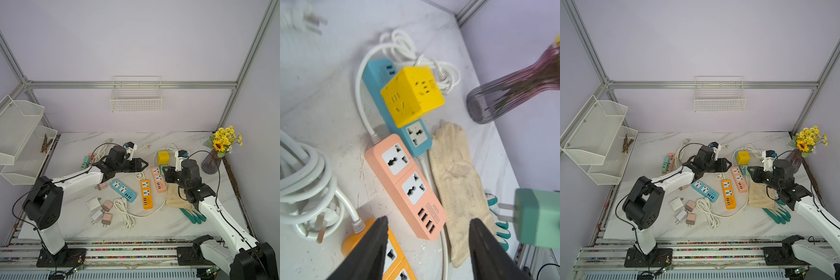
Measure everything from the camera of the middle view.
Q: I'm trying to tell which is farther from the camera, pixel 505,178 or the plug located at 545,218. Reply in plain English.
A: That's pixel 505,178.
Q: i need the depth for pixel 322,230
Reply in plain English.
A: About 6.8 inches.
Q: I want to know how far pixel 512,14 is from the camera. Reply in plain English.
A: It's 18.1 inches away.
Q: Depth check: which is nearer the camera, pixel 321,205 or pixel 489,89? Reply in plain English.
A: Looks like pixel 321,205.
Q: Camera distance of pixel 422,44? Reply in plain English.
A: 15.3 inches or so.
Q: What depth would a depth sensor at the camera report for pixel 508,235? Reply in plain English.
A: Estimated at 14.7 inches.
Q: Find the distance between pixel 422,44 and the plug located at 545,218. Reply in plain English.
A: Around 15.8 inches.
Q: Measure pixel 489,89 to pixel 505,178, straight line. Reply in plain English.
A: I get 10.8 inches.
